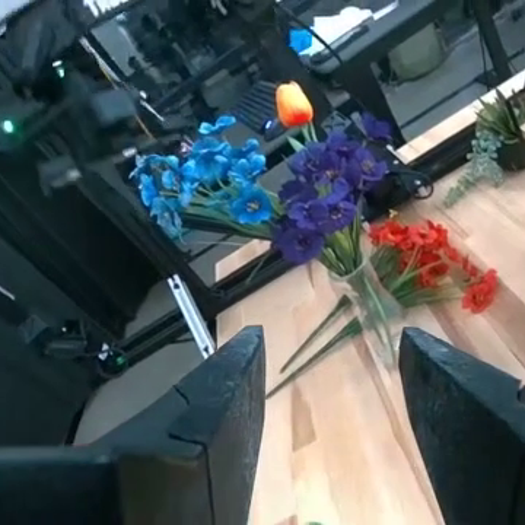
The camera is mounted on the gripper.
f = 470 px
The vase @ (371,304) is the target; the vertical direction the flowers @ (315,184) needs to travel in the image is down.
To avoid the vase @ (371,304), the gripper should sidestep left.
